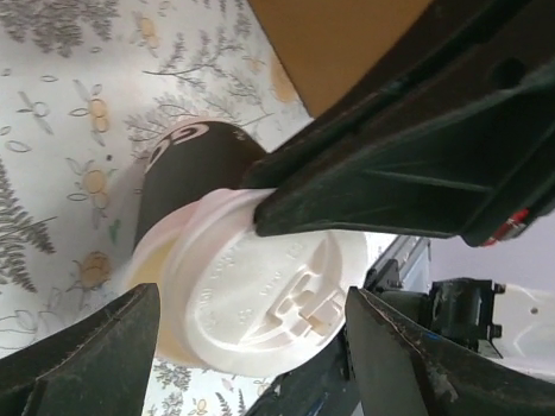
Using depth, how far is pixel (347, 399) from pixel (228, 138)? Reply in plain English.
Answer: Between pixel (347, 399) and pixel (228, 138), the distance is 405 mm.
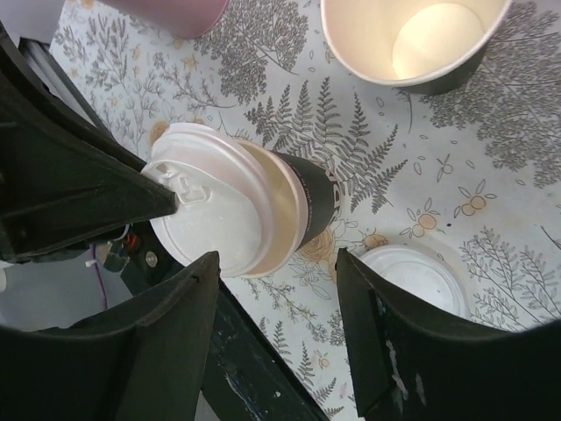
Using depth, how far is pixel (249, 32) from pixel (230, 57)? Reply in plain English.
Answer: Between pixel (249, 32) and pixel (230, 57), the distance is 29 mm.
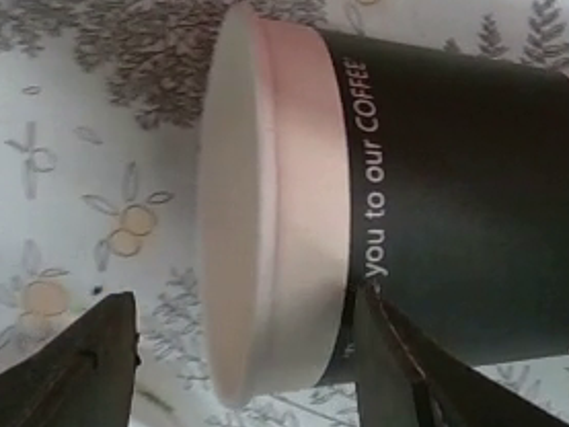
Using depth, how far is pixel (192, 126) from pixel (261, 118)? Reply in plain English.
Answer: Between pixel (192, 126) and pixel (261, 118), the distance is 79 mm.
